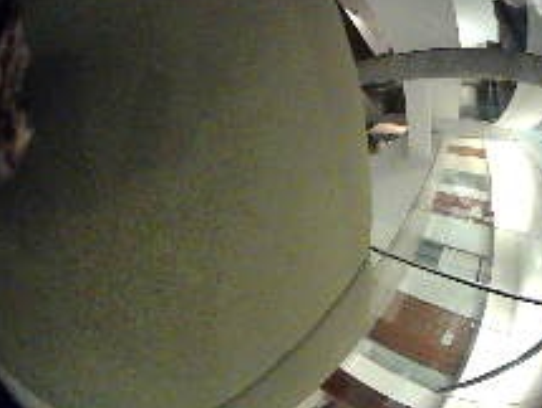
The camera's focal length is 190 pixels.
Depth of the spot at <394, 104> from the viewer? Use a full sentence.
From the viewpoint of this photo, the spot at <394, 104> is 506.0 cm away.
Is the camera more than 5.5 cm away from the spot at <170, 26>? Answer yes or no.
yes
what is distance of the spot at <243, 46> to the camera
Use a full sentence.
By my estimate, the spot at <243, 46> is 11.5 cm from the camera.
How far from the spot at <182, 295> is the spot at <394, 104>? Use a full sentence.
The spot at <182, 295> lies at a distance from the spot at <394, 104> of about 736.2 cm.
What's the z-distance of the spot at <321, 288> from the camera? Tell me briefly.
The spot at <321, 288> is at a depth of 28.7 cm.
